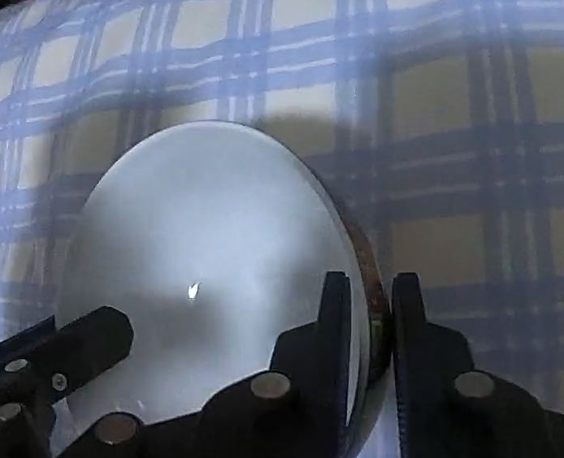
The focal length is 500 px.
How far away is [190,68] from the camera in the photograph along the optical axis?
212mm

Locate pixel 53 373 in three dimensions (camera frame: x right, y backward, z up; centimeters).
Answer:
(-6.5, -12.6, -4.1)

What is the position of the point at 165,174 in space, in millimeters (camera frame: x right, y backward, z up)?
(-36, -149, 16)

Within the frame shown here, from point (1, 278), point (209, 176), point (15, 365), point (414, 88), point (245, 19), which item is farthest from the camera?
point (1, 278)

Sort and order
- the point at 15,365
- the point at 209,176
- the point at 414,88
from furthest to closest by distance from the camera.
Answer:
the point at 414,88
the point at 209,176
the point at 15,365

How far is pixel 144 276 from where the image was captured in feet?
0.55

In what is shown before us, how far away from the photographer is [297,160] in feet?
0.40

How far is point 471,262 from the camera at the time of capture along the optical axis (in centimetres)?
14.6

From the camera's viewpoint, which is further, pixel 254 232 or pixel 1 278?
pixel 1 278

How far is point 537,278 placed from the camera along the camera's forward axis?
0.448 feet

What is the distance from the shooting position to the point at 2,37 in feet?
0.96

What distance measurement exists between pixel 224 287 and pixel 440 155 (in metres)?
0.08

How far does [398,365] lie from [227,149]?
0.246 ft

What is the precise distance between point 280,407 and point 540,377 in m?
0.09

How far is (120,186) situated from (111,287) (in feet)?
0.12

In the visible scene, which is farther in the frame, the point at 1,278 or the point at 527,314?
the point at 1,278

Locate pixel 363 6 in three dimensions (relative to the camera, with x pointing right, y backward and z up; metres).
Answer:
(0.031, -0.186, 0.090)

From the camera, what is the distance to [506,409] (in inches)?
2.81

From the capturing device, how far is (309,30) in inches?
7.64

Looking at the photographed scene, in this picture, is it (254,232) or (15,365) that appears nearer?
(15,365)

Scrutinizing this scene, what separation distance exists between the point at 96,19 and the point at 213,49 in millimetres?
91

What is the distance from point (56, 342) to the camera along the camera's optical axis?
0.438ft
